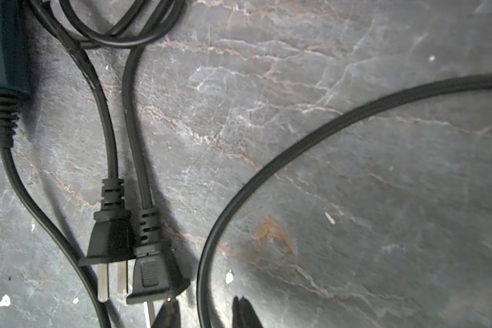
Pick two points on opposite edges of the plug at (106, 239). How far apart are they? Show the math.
True span ≈ 2.0 cm
Opposite edges: (90, 236), (133, 244)
Span in the image = √((133 − 90)² + (244 − 236)²) = 44 px
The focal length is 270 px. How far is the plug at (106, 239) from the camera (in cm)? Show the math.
Distance = focal length × true span ÷ span in the image = 270 × 2.0 ÷ 44 = 12.3 cm
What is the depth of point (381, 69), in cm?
11.2
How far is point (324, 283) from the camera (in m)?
0.12
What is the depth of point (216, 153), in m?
0.13
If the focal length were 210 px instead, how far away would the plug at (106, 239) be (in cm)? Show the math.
Distance = focal length × true span ÷ span in the image = 210 × 2.0 ÷ 44 = 9.5 cm
